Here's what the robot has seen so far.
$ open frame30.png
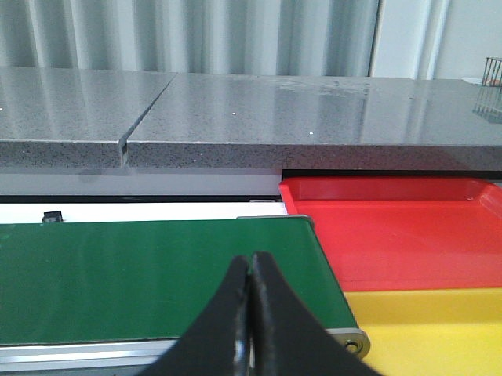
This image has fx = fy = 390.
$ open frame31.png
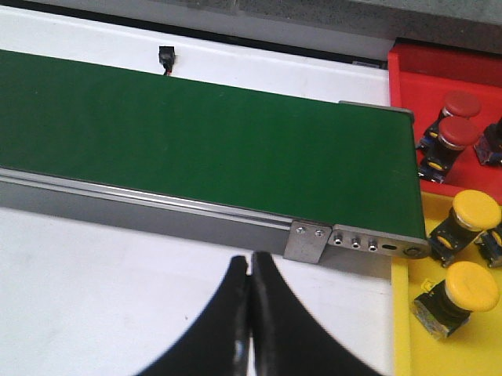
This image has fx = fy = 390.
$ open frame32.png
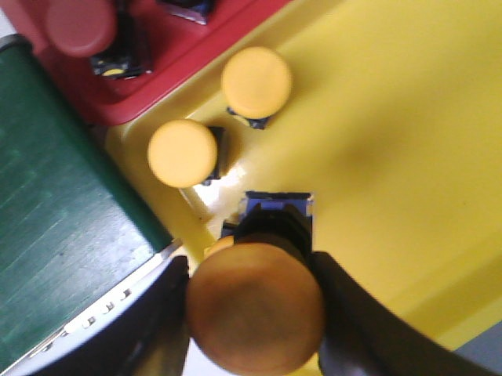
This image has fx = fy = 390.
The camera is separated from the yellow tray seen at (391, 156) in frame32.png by 282 mm.
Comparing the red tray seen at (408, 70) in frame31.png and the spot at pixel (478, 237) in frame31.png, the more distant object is the red tray seen at (408, 70) in frame31.png.
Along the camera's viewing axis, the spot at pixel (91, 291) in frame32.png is 230 mm out.
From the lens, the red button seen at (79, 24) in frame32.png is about 214 mm away.
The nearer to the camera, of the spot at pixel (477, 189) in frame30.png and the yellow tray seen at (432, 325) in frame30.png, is the yellow tray seen at (432, 325) in frame30.png.
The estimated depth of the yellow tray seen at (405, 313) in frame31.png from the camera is 319 mm.
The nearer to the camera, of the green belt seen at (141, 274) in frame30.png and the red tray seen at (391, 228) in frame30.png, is the green belt.
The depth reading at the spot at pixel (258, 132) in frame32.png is 287 mm.
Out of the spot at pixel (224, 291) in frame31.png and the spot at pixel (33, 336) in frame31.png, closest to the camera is the spot at pixel (224, 291) in frame31.png.
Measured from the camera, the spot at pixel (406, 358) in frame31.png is 298 mm away.
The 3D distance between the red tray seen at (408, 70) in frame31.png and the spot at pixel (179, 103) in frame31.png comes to 343 mm.
